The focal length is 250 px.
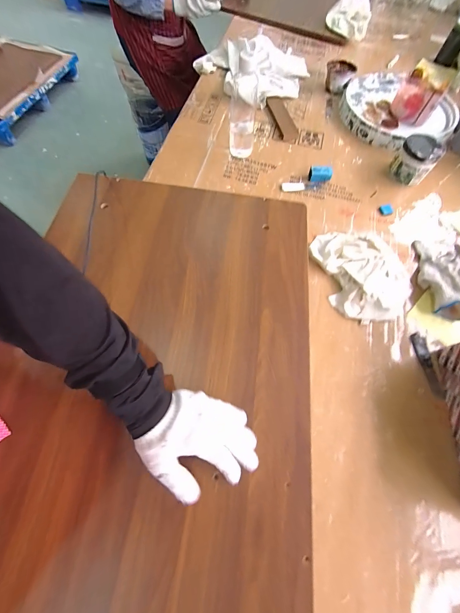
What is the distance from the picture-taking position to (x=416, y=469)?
14.43 inches

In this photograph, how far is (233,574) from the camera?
30.4 cm

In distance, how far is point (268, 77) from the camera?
71.3cm

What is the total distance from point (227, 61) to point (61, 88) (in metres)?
2.093

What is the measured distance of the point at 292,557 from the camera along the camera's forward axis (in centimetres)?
30.9

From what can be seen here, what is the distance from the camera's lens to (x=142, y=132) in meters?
1.454

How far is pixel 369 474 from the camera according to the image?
1.189 feet

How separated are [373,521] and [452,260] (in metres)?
0.467

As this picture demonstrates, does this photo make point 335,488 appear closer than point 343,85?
Yes

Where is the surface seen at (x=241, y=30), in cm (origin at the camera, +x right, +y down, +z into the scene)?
(3.5, -89.7, 82.2)

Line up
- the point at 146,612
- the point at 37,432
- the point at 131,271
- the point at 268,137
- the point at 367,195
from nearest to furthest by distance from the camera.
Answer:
the point at 146,612
the point at 37,432
the point at 131,271
the point at 367,195
the point at 268,137

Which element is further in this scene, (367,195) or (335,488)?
(367,195)

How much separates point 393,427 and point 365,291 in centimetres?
22.2

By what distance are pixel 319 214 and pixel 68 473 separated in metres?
0.622

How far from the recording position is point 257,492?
0.336m

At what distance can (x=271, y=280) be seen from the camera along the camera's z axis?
474mm

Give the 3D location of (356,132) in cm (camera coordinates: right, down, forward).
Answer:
(31.6, -43.7, 63.6)

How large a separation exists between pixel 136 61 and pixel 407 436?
1.547 metres

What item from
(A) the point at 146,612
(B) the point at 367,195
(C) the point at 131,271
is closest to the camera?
(A) the point at 146,612

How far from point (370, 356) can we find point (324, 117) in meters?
0.626

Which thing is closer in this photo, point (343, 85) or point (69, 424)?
point (69, 424)

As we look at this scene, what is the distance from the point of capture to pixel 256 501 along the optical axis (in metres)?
0.332

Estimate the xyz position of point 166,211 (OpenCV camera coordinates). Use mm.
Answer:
(-129, -195, 518)
